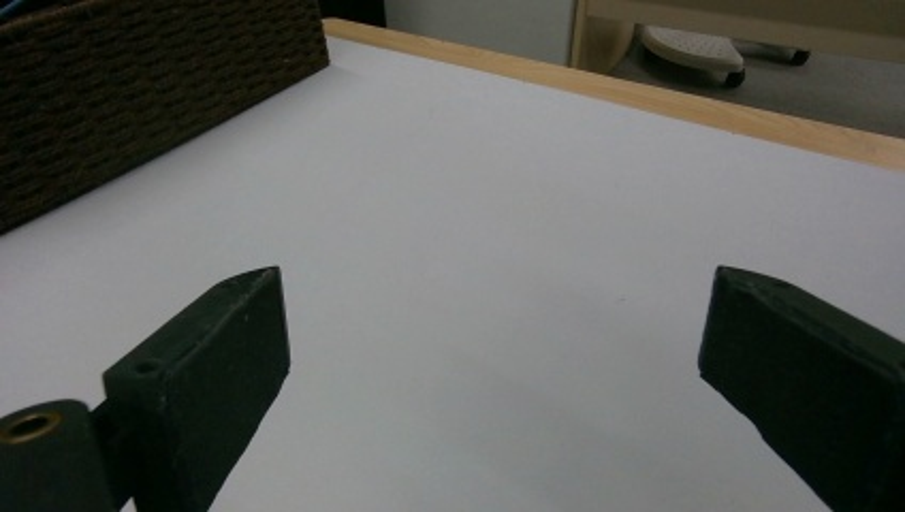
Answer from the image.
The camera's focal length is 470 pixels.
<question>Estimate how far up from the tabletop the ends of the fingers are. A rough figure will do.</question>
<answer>13 cm.</answer>
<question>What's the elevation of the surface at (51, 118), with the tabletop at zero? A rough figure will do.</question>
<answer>6 cm.</answer>
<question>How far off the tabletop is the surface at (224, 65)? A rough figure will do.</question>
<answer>5 cm.</answer>
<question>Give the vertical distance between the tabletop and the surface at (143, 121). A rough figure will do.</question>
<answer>4 cm.</answer>
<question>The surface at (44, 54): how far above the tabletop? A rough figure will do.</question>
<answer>10 cm.</answer>
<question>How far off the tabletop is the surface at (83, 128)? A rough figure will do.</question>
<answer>5 cm.</answer>
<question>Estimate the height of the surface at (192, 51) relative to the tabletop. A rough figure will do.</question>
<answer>7 cm.</answer>
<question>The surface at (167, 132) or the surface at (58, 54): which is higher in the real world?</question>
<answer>The surface at (58, 54).</answer>
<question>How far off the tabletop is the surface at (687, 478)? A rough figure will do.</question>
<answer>0 cm.</answer>
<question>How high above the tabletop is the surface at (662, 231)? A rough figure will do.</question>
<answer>0 cm.</answer>
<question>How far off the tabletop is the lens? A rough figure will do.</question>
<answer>21 cm.</answer>
